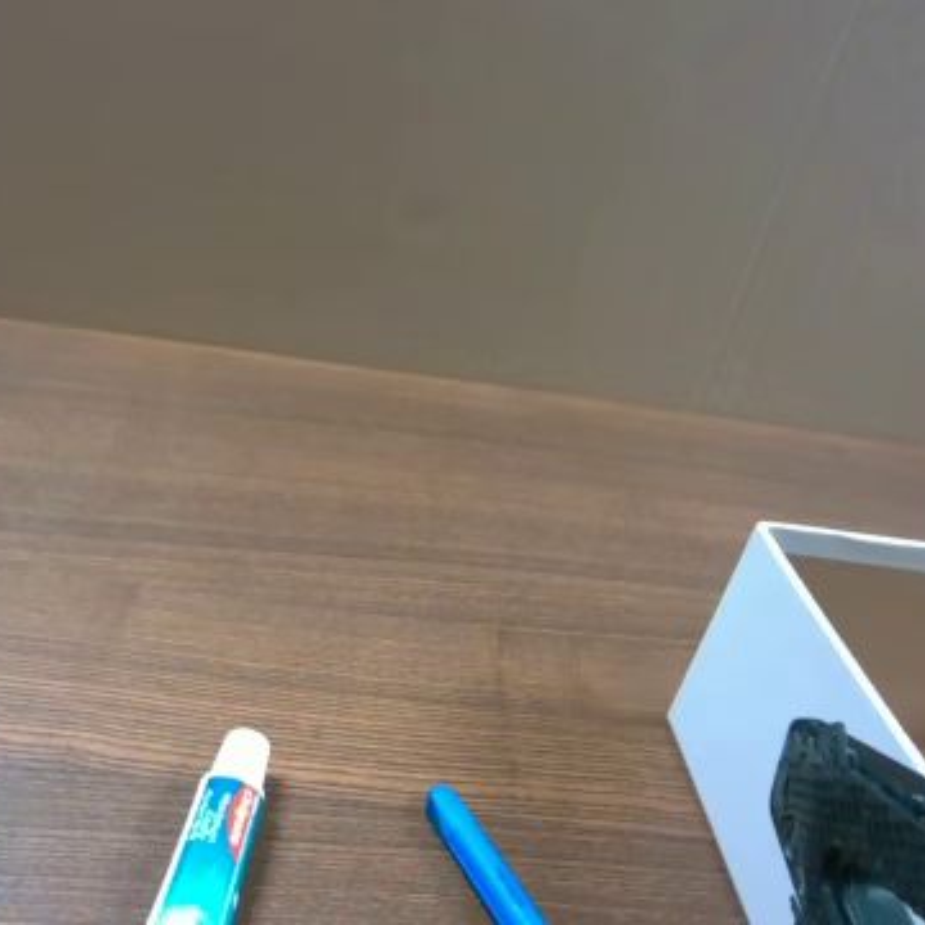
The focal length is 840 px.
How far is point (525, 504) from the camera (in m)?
0.485
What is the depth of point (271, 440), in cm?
50.7
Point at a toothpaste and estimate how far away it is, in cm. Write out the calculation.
Pixel: (209, 828)
Endpoints: (185, 821), (254, 847)
Size in the image = √((254 - 185)² + (847 - 821)²) = 74 px
Physical size ≈ 2.3 cm
Distance from the camera = focal length × physical size / size in the image = 840 × 2.3 / 74 = 26.1 cm
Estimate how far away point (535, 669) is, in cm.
36.5
